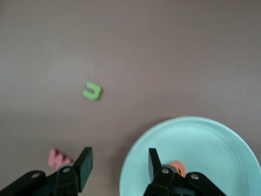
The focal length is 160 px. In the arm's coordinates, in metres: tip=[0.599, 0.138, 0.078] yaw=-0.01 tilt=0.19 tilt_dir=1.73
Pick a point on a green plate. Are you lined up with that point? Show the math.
Green plate: at (212, 143)
Spot straight below the gripper: (126, 140)
Offset right in the picture ≈ 0.130 m
Offset up in the picture ≈ -0.004 m
Picture right, in the arm's axes = (cos(yaw), sin(yaw)) = (cos(-0.01), sin(-0.01)) = (1.000, -0.010)
Picture up, in the arm's axes = (-sin(yaw), cos(yaw)) = (0.010, 1.000)
Move = offset right × picture right + offset up × picture up = 0.130 × (1.000, -0.010) + (-0.004) × (0.010, 1.000) = (0.130, -0.005) m
New position = tip + move = (0.599, 0.138) + (0.130, -0.005) = (0.729, 0.133) m
Distance to move = √(0.130² + (-0.005)²) = 0.130 m
Lined up (within 0.02 m)? 0.130 ≥ 0.02, so no
